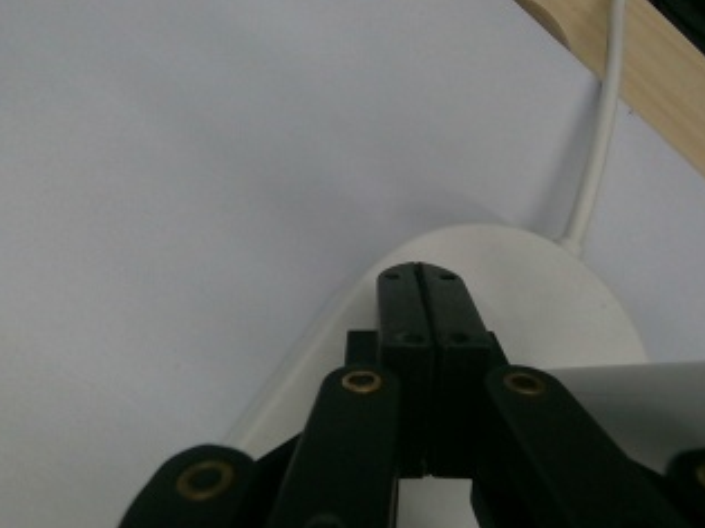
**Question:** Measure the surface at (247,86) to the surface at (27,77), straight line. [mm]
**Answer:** 60 mm

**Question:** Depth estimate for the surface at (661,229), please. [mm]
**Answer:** 190 mm

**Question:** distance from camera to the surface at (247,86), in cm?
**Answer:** 15.5 cm

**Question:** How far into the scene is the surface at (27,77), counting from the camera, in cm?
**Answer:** 13.7 cm

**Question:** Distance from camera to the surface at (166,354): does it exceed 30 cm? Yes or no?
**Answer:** no

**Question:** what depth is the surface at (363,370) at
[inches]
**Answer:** 2.9 in

